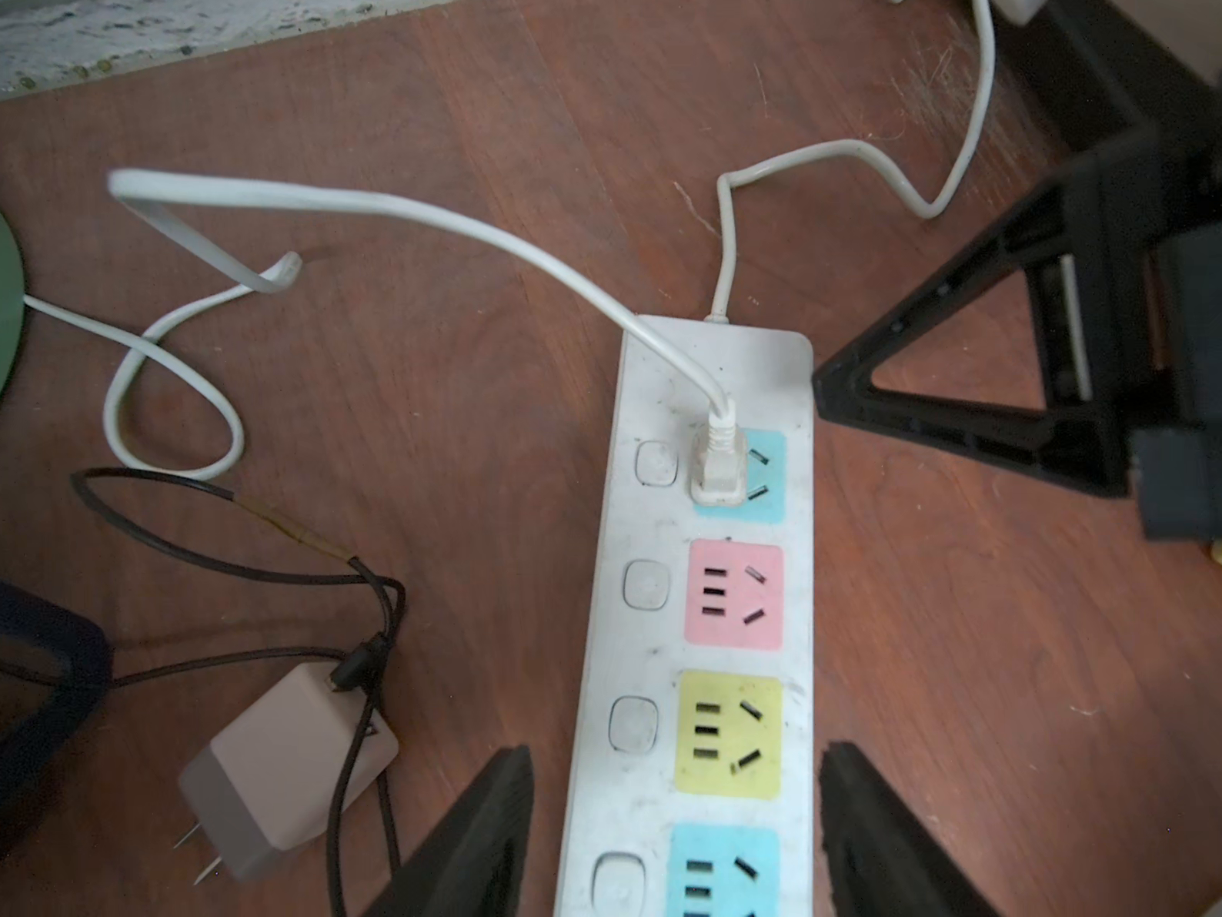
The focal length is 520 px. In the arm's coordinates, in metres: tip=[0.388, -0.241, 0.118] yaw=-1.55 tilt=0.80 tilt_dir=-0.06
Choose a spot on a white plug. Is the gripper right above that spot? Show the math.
White plug: at (717, 472)
Going straight down, the gripper lands at: (665, 706)
Gap right in the picture ≈ 0.016 m
Gap up in the picture ≈ 0.070 m
Picture right, in the arm's axes = (cos(yaw), sin(yaw)) = (cos(-1.55), sin(-1.55)) = (0.021, -1.000)
Picture up, in the arm's axes = (-sin(yaw), cos(yaw)) = (1.000, 0.021)
Move = gap right · picture right + gap up · picture up = 0.016 · (0.021, -1.000) + 0.070 · (1.000, 0.021) = (0.070, -0.015) m
Target = tip + move = (0.388, -0.241) + (0.070, -0.015) = (0.458, -0.256) m
Distance to move = √(0.070² + (-0.015)²) = 0.072 m
Lined up (within 0.02 m)? 0.072 ≥ 0.02, so no
